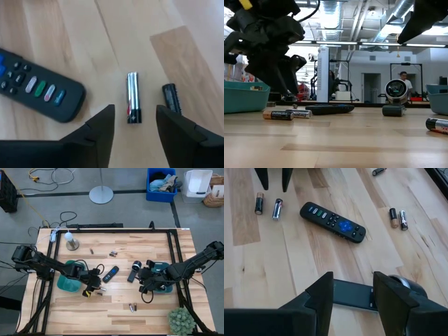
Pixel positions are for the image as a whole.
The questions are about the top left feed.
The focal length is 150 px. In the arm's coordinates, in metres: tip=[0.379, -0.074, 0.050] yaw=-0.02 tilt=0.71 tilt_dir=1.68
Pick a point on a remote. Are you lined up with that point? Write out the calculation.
Remote: pixel (24, 87)
Spot straight below the gripper: (137, 118)
Error right in the picture ≈ -0.105 m
Error up in the picture ≈ 0.027 m
Picture right, in the arm's axes = (cos(yaw), sin(yaw)) = (cos(-0.02), sin(-0.02)) = (1.000, -0.020)
Picture up, in the arm's axes = (-sin(yaw), cos(yaw)) = (0.020, 1.000)
Move = error right × picture right + error up × picture up = -0.105 × (1.000, -0.020) + 0.027 × (0.020, 1.000) = (-0.104, 0.029) m
Target = tip + move = (0.379, -0.074) + (-0.104, 0.029) = (0.275, -0.045) m
Length of the move = √((-0.104)² + 0.029²) = 0.108 m
Lined up (within 0.02 m)? 0.108 ≥ 0.02, so no
